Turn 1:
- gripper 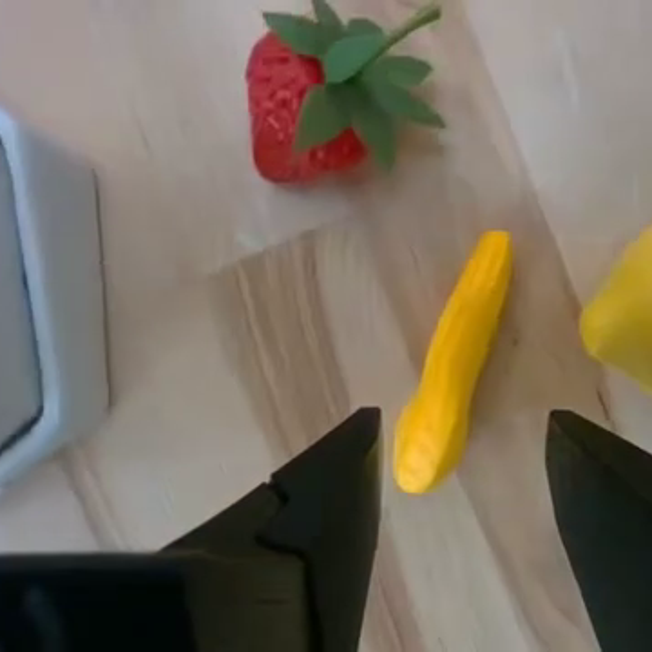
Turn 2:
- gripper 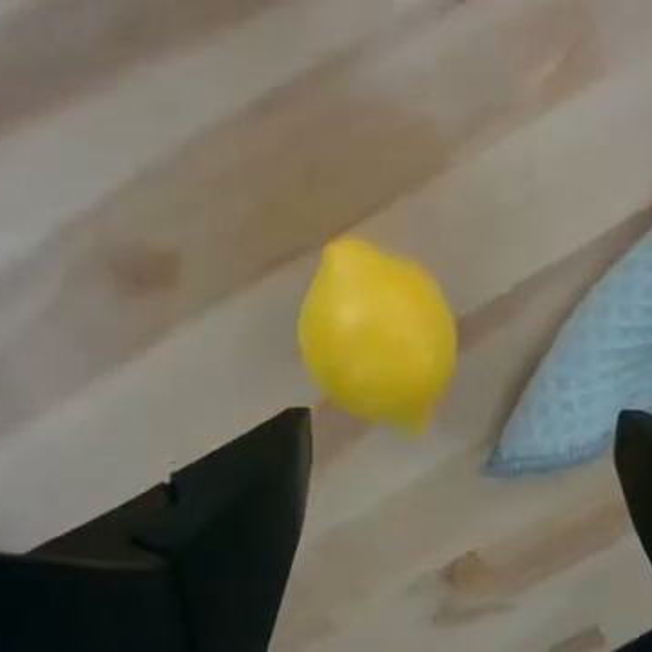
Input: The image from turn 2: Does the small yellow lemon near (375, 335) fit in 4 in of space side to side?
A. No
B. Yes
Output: B
